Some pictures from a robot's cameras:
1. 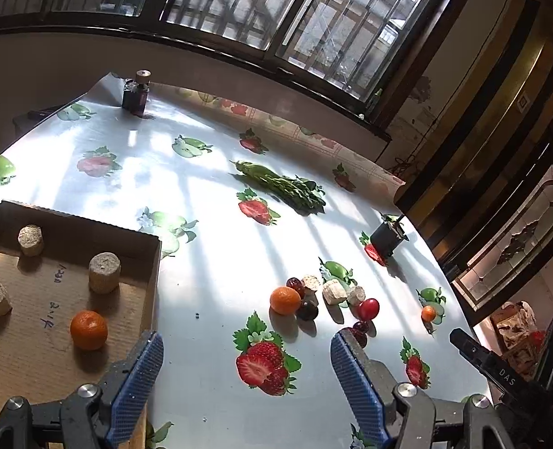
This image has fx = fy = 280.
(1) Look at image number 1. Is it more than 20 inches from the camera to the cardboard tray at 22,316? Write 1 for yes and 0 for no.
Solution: 0
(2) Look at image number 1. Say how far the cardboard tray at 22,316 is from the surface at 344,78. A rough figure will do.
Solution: 61 inches.
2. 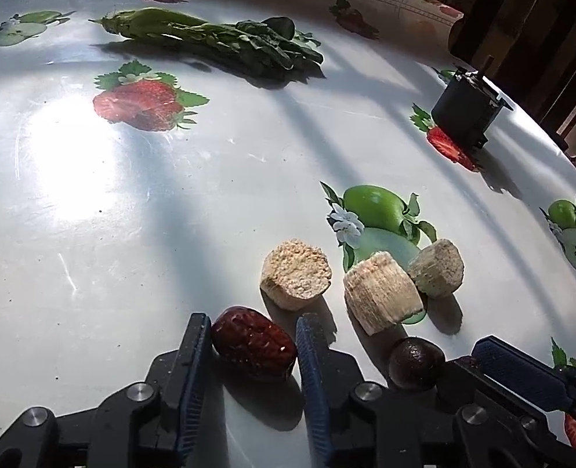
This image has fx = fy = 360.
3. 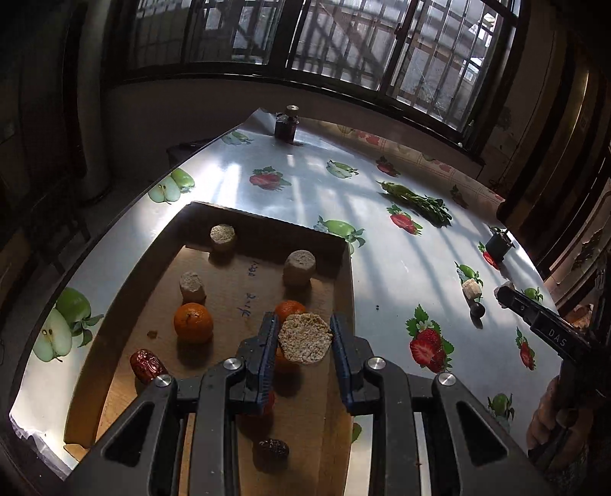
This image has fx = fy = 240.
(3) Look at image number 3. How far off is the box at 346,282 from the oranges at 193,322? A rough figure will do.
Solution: 6 inches.
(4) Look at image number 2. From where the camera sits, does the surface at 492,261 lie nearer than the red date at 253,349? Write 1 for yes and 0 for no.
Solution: 0
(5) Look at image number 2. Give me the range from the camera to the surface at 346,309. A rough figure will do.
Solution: 6 inches.
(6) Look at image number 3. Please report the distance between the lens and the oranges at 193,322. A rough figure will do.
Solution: 7 inches.
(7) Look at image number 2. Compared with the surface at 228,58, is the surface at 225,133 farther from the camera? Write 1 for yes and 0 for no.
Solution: 0
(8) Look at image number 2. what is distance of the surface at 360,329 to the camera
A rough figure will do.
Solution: 6 inches.
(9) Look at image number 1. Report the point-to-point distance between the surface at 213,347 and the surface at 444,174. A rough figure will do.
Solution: 59 inches.
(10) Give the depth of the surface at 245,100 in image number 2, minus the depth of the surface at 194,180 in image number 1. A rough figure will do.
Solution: -8 inches.
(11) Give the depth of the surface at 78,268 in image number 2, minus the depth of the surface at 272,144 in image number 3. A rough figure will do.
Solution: -16 inches.
